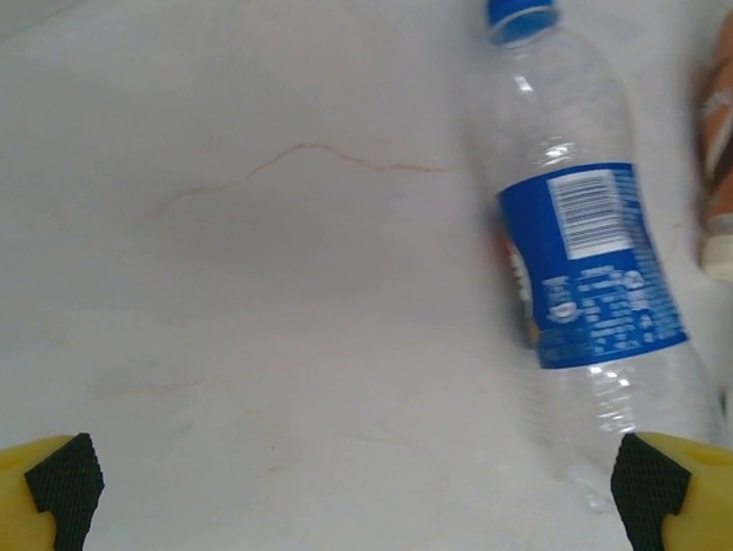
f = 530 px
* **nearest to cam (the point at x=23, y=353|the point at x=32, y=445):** The point at x=32, y=445.
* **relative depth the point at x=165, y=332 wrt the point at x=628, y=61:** -129 millimetres.
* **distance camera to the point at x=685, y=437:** 203 millimetres.
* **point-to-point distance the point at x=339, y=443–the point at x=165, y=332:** 77 millimetres.
